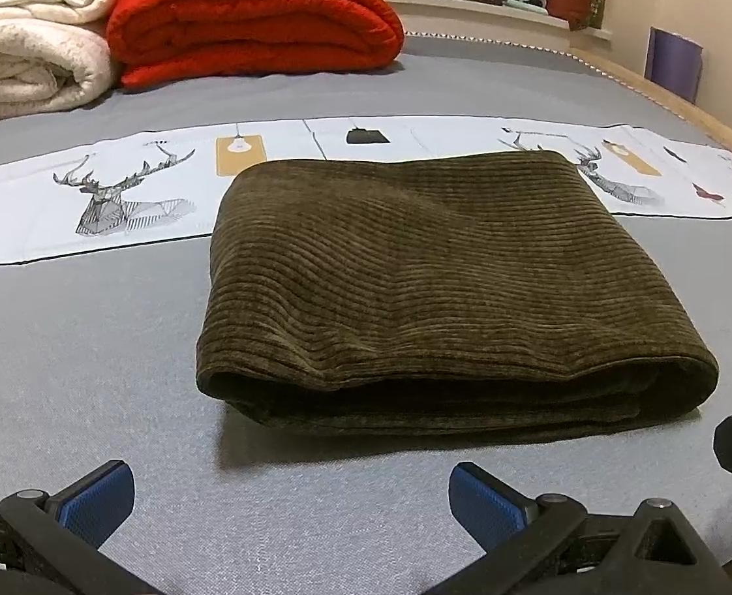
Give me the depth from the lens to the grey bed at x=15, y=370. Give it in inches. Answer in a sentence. Relative to the camera, the grey bed at x=15, y=370 sits at a depth of 10.7 in.
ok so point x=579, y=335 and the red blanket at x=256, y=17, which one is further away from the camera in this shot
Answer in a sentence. Between point x=579, y=335 and the red blanket at x=256, y=17, the object deeper in the scene is the red blanket at x=256, y=17.
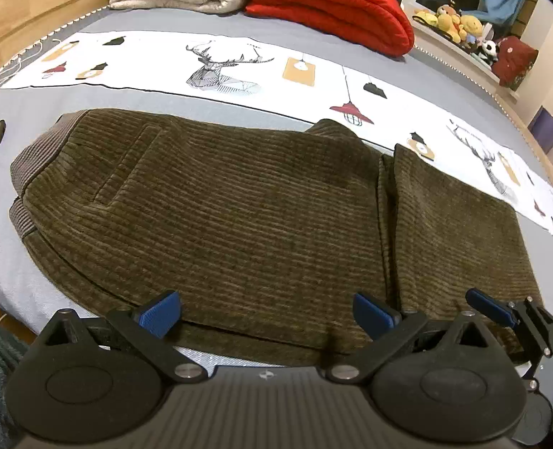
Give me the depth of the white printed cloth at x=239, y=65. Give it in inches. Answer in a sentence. Relative to the camera, the white printed cloth at x=239, y=65 sits at a depth of 16.8 in.
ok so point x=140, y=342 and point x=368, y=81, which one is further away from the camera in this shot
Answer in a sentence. Between point x=140, y=342 and point x=368, y=81, the object deeper in the scene is point x=368, y=81.
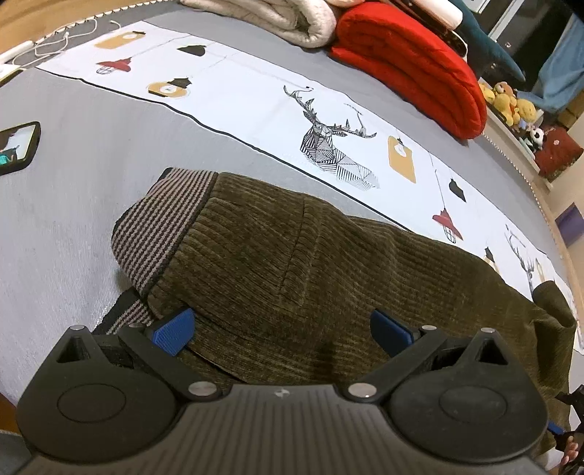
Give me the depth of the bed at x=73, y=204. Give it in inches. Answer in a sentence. Relative to the camera, the bed at x=73, y=204 sits at a depth of 7.4 in.
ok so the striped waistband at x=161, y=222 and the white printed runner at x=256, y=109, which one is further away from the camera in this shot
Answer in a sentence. Between the striped waistband at x=161, y=222 and the white printed runner at x=256, y=109, the object deeper in the scene is the white printed runner.
